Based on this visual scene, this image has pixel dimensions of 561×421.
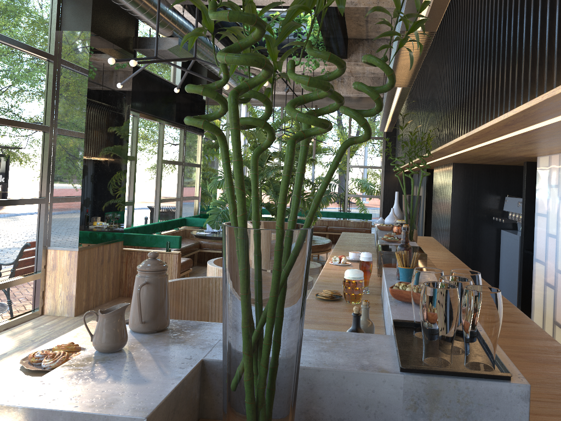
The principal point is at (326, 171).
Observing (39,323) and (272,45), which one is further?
(39,323)

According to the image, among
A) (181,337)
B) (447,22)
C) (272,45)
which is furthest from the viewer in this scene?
(447,22)

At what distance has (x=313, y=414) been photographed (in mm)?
1228

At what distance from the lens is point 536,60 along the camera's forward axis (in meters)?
2.17

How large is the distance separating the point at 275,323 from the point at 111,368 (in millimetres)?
472

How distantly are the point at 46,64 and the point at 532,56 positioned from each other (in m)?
5.35

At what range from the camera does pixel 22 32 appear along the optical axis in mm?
5133

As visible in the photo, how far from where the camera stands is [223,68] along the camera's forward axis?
3.76 ft

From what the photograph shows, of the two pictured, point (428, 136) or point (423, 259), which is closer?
point (423, 259)

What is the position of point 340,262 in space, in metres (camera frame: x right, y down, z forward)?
(0.10, 0.69, 3.70)

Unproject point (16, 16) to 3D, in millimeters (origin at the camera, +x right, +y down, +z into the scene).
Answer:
(-3213, -1602, 5035)

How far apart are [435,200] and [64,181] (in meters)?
5.89

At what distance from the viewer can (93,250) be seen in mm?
5871

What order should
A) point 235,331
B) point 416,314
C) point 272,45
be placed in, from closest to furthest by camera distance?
point 235,331 < point 272,45 < point 416,314

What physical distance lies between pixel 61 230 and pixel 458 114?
15.0ft

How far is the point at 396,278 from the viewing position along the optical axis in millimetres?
2424

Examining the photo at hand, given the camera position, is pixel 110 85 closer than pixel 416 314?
No

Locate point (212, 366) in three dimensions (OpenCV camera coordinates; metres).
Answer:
(-0.29, 0.50, 1.25)

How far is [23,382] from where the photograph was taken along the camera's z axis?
1408mm

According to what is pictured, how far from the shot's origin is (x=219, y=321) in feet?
8.70

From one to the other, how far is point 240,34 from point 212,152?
30.0ft

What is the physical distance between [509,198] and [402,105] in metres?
3.47

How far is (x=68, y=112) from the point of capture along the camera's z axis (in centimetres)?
560
